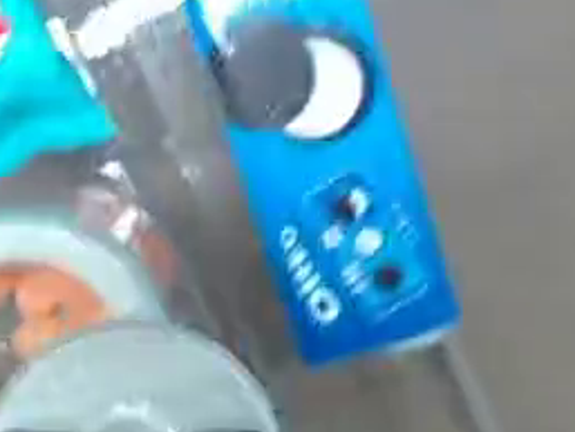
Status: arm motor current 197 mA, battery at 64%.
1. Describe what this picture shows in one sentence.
A blurry close-up shows a blue package with cookie pictures on a grey surface, beside clear plastic, something teal and round pale grey objects.
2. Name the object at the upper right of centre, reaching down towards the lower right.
a blue cookie package
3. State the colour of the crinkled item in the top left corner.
It is mostly teal.
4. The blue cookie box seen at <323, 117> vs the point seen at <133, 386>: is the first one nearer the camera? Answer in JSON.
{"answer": false}
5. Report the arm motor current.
197 mA
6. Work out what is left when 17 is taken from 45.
Taking 17 from 45 leaves 28.
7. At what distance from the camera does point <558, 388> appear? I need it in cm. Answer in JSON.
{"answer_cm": 41.8}
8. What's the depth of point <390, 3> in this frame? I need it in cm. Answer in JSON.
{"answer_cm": 38.9}
